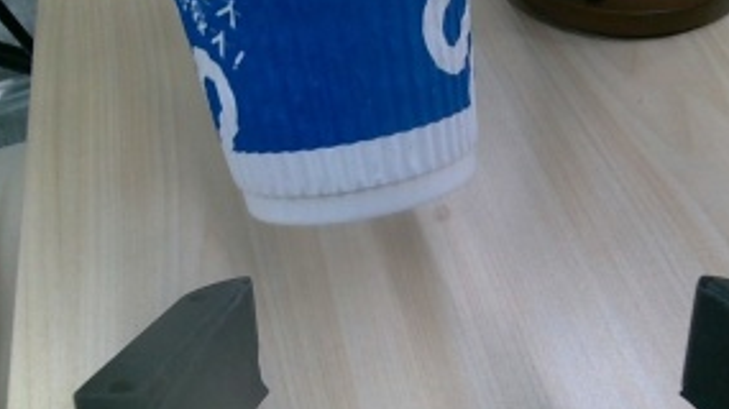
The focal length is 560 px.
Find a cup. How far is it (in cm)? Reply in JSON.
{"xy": [333, 44], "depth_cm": 9.7}
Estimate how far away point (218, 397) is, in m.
0.081
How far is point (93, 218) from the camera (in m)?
0.205
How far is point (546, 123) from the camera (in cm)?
20.3
